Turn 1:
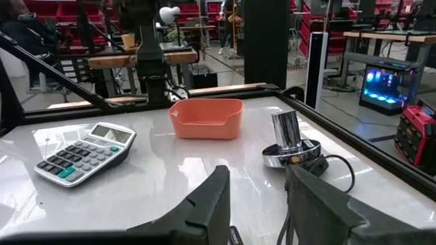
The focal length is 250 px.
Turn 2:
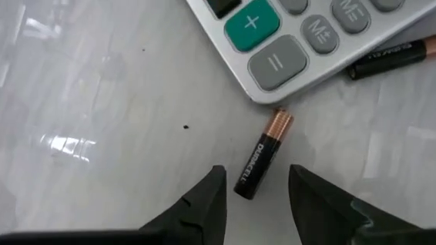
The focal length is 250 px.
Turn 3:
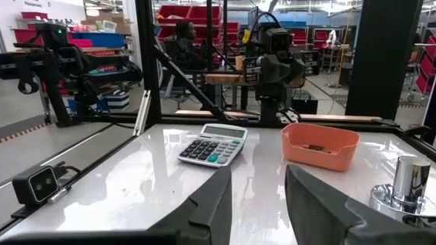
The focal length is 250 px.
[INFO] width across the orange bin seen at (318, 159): 14.8 cm
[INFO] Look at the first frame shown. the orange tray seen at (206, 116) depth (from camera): 60.2 cm
